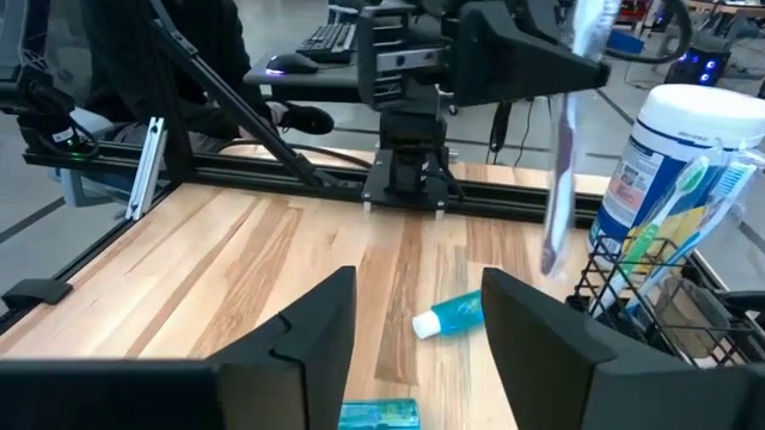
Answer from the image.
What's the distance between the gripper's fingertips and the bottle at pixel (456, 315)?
The bottle at pixel (456, 315) sits 304 mm from the gripper's fingertips.
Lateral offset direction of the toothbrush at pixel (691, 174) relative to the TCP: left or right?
Compared with the jaws, the toothbrush at pixel (691, 174) is off to the right.
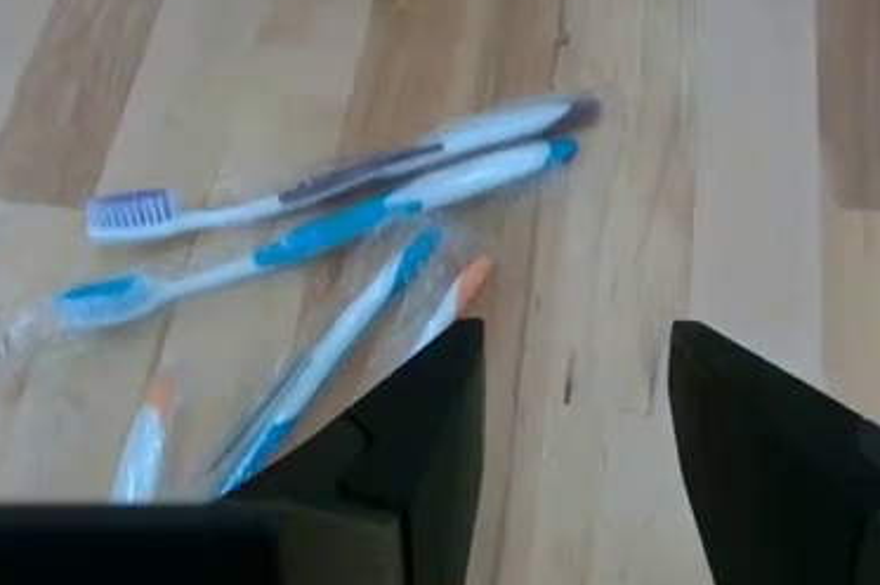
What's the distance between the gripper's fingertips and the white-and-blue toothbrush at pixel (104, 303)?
The white-and-blue toothbrush at pixel (104, 303) sits 201 mm from the gripper's fingertips.
